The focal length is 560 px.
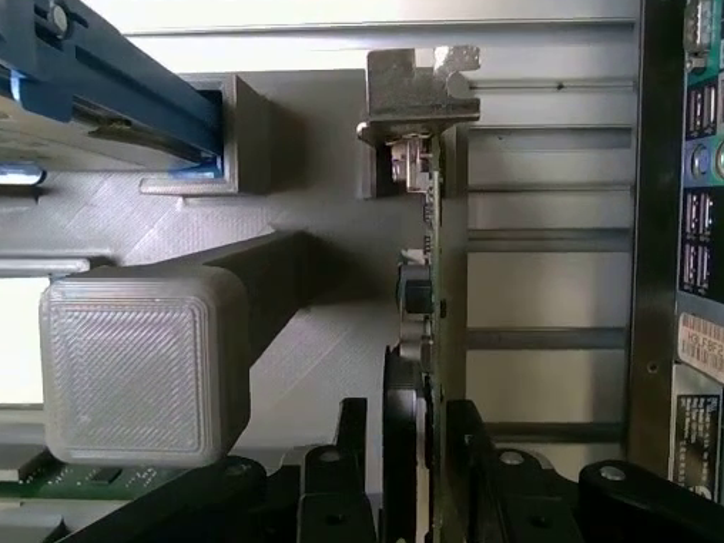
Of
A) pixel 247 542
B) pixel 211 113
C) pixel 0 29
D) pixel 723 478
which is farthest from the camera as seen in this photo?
pixel 723 478

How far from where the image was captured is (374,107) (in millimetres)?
93

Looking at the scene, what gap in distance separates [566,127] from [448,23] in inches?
2.40

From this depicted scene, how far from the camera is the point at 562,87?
214 millimetres

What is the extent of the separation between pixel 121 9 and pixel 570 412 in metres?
0.242

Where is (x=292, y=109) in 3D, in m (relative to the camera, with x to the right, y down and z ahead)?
(-0.027, -0.062, 0.213)

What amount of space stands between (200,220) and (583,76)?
0.159m

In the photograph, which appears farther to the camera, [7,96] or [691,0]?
[691,0]

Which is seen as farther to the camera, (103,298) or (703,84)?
(703,84)

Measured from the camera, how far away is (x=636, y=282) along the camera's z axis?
0.666 feet

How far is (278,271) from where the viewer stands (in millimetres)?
164

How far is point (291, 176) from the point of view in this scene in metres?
0.216

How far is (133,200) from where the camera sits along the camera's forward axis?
22.0 cm

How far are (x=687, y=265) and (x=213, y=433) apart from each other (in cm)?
17.8

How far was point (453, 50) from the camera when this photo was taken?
0.091m

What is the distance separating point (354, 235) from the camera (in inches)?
8.57

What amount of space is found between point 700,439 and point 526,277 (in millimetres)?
87

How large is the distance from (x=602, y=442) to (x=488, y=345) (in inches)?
2.39

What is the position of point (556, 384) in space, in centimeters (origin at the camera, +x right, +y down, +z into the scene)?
(7.8, 4.5, 22.7)

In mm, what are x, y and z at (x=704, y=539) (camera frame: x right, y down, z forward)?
(51, 40, 83)

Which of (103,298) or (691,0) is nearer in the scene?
(103,298)

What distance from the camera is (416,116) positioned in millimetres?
93

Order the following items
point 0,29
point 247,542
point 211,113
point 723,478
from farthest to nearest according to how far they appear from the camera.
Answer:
point 723,478 → point 211,113 → point 247,542 → point 0,29
